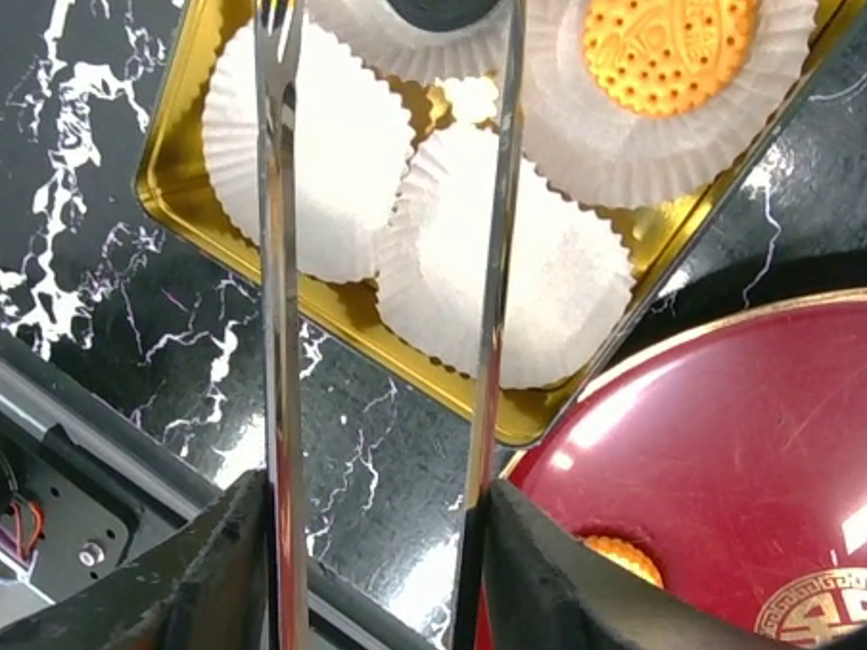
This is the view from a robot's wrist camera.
Left/right direction to push the gold tin located at x=177, y=198 to the orange cookie: right.
The vertical direction in the picture that takes the orange cookie to the gold tin located at x=177, y=198 is down.
